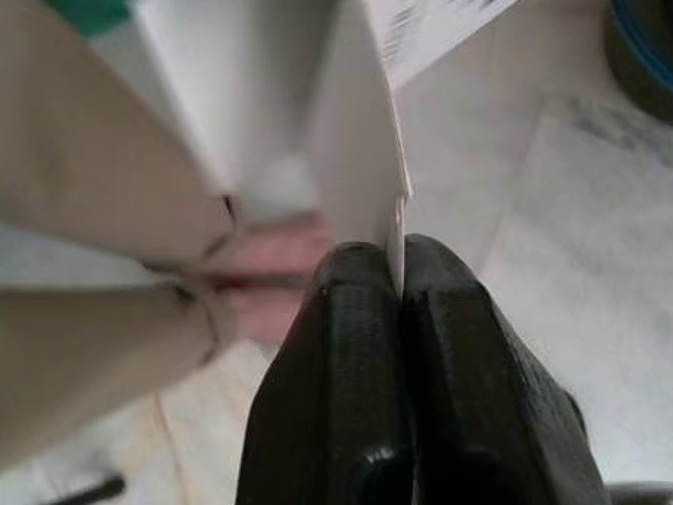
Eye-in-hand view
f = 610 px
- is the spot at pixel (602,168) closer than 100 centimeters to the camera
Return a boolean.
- true
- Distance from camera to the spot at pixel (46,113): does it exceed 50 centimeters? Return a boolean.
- false
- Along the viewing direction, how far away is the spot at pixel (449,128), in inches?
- 27.9 inches
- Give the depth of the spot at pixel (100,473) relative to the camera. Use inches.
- 30.3 inches
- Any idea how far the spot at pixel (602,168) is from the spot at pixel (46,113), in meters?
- 0.576 meters
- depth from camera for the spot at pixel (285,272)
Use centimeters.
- 68.8 centimeters
